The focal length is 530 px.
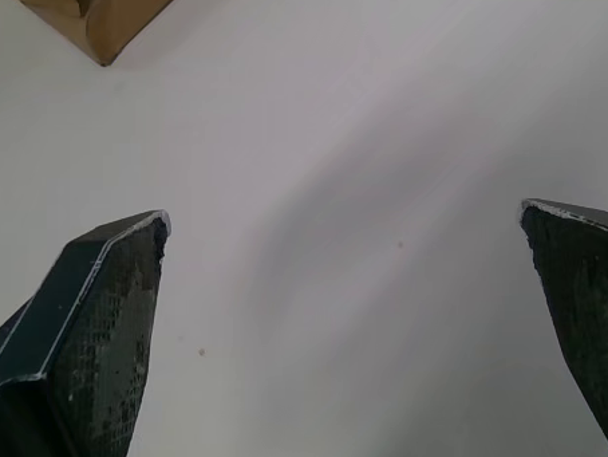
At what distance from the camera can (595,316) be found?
79 millimetres

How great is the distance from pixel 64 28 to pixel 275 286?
0.454 feet

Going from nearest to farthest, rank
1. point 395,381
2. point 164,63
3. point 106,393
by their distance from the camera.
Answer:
point 106,393 < point 395,381 < point 164,63

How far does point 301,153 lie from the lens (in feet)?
0.534

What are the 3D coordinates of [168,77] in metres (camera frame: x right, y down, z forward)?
(-0.050, -0.056, 0.192)

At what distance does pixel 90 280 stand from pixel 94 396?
1.5 centimetres

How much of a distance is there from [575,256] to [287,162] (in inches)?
3.76

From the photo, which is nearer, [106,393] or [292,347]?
[106,393]

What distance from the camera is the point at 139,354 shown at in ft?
0.280

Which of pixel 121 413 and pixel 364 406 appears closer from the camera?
pixel 121 413

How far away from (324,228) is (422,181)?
0.030 metres

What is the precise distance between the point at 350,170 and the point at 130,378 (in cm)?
9.4

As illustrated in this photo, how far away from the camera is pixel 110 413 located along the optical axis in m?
0.072

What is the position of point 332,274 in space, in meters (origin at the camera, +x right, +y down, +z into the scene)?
(0.008, 0.012, 0.143)

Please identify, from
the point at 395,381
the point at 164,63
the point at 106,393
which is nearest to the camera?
the point at 106,393

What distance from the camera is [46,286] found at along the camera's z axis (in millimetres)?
67

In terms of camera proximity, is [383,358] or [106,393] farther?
[383,358]

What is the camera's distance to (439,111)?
15.5 cm

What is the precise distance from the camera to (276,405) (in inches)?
5.14

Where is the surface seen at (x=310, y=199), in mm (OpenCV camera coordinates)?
(2, -9, 155)

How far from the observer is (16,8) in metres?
0.231

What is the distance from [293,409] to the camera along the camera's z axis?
0.424 ft

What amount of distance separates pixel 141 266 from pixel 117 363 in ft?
0.058
